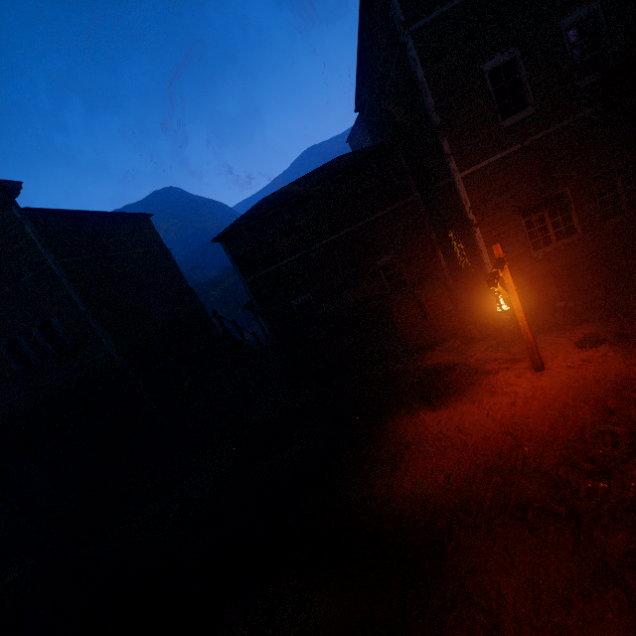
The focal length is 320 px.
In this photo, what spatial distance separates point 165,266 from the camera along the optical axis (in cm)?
1908

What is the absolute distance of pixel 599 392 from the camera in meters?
6.47

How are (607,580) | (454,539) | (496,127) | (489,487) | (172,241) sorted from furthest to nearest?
(172,241) → (496,127) → (489,487) → (454,539) → (607,580)

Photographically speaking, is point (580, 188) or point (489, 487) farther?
point (580, 188)

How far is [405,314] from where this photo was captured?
37.9 ft

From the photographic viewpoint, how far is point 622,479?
15.9ft

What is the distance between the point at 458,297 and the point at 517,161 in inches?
245

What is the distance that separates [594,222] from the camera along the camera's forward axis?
9398mm

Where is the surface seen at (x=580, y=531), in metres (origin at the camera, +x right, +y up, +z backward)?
(3.72, -3.02, -4.50)

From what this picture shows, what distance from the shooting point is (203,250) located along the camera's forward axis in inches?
2712

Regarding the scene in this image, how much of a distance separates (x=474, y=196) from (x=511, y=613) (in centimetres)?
946

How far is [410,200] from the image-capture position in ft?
40.6

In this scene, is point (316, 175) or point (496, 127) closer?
point (496, 127)

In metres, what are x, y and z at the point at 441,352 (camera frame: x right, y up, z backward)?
(4.24, -1.17, -10.90)

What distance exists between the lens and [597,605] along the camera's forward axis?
3760mm

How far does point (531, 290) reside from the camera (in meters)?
10.2

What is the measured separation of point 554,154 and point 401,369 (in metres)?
7.73

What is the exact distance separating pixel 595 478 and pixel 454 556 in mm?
2555

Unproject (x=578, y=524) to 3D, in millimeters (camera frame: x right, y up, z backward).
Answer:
(3759, -2971, -4582)

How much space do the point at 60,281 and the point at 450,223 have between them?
1523 cm

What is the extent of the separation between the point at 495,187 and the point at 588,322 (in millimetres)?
4580

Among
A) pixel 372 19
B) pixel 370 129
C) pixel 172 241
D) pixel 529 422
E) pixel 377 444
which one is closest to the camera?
pixel 529 422

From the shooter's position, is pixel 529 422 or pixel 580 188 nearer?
pixel 529 422
